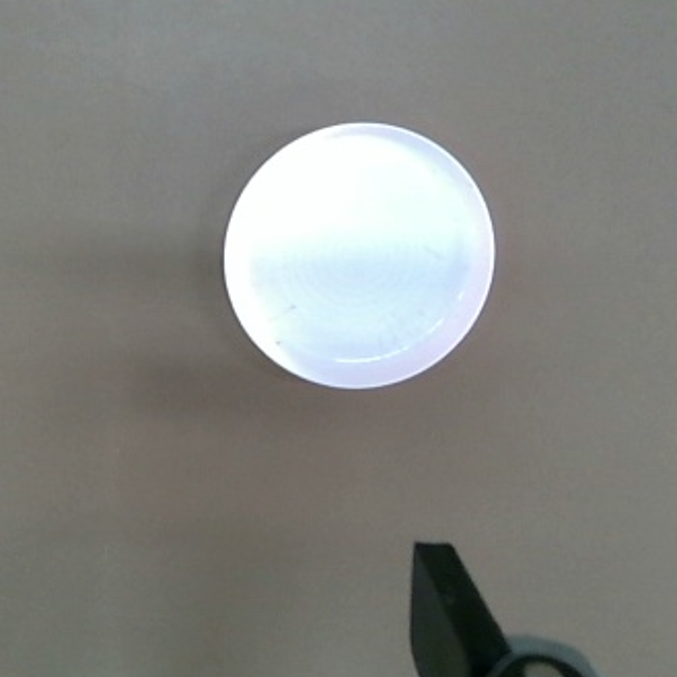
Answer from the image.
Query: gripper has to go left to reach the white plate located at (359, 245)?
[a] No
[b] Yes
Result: a
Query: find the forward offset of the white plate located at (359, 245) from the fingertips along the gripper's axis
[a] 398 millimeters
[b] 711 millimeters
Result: a
